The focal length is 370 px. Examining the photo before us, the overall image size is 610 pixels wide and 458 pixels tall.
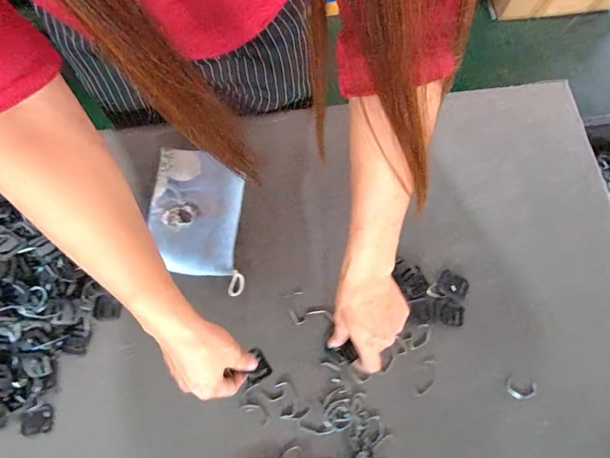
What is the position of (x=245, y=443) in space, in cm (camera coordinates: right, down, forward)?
(-6.8, 24.5, 42.2)

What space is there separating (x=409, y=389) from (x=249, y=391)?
0.187m

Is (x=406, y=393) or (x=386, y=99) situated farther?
(x=406, y=393)

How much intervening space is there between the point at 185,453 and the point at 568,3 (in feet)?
5.717

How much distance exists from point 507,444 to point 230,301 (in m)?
0.355

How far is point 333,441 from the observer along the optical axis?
415 millimetres

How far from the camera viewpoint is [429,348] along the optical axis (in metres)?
0.446

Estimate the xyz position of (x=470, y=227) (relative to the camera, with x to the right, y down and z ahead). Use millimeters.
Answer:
(218, -2, 487)

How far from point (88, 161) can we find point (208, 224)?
19.4cm

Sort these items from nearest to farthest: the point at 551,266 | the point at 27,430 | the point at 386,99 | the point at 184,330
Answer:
the point at 386,99 → the point at 184,330 → the point at 27,430 → the point at 551,266

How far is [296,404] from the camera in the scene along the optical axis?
0.429m

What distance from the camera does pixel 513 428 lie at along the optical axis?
1.377 feet

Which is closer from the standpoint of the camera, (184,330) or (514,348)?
(184,330)

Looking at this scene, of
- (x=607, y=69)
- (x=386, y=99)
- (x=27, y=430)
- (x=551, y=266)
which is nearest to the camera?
(x=386, y=99)

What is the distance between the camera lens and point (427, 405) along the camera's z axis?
42.8 centimetres

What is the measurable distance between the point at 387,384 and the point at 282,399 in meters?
0.124

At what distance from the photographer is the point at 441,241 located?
0.478 meters

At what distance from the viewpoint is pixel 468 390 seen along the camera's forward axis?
0.433 metres

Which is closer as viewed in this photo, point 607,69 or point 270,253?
point 270,253

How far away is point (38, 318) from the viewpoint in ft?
1.400

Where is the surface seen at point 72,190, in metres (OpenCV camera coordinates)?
(-0.168, -0.028, 0.268)

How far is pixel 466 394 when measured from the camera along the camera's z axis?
0.432m

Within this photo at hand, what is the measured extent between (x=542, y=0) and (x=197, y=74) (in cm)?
148.6
